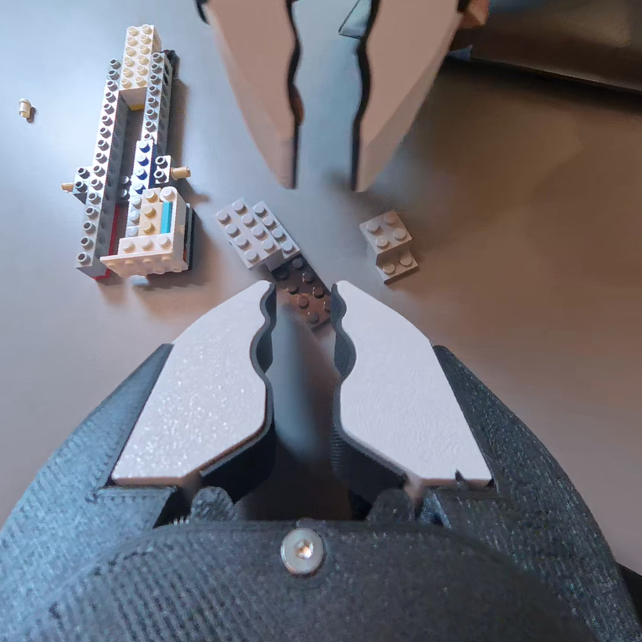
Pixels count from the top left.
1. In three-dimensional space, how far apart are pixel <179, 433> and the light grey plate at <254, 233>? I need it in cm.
approx. 9.4 cm
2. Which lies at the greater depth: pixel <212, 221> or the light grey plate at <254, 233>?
pixel <212, 221>
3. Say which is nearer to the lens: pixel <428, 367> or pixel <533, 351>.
pixel <428, 367>
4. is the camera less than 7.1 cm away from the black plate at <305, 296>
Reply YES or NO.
NO
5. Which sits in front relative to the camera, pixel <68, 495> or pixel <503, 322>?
pixel <68, 495>
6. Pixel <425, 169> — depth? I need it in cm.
approx. 16.9 cm
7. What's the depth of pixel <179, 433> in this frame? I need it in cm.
approx. 7.0 cm
